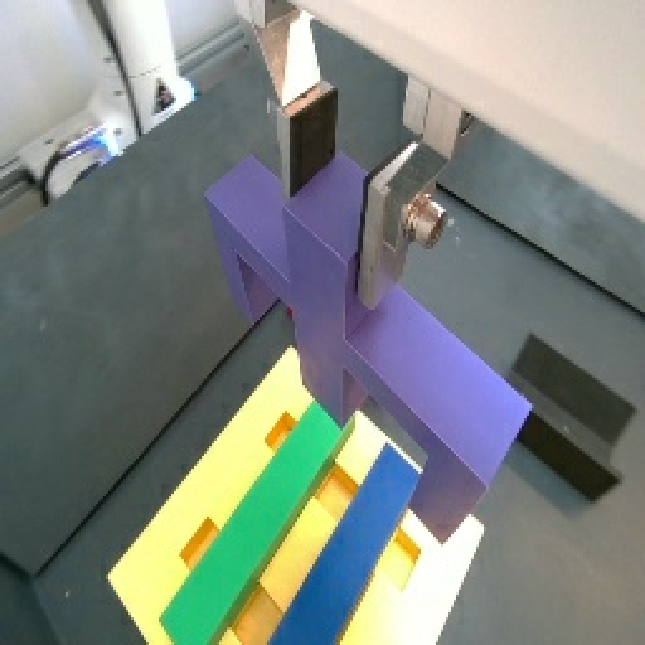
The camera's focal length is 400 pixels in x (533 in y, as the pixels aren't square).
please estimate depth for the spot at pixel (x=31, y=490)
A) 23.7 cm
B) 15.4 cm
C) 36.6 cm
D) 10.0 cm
C)
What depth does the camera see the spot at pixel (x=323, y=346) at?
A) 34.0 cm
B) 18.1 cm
B)
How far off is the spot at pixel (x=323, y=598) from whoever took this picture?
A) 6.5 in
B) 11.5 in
B)
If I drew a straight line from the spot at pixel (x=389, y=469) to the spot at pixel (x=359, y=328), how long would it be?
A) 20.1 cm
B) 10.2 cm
A)
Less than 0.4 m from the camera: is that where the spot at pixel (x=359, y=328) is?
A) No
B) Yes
B)
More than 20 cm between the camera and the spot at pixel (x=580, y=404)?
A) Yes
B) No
A)
